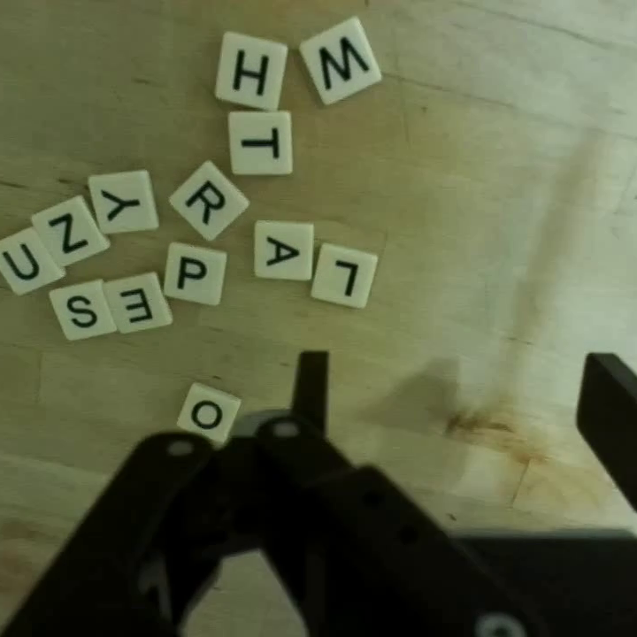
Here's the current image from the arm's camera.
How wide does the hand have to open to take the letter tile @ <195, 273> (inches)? My estimate is 0.8 inches.
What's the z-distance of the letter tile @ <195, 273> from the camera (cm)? Depth: 21.4 centimetres.
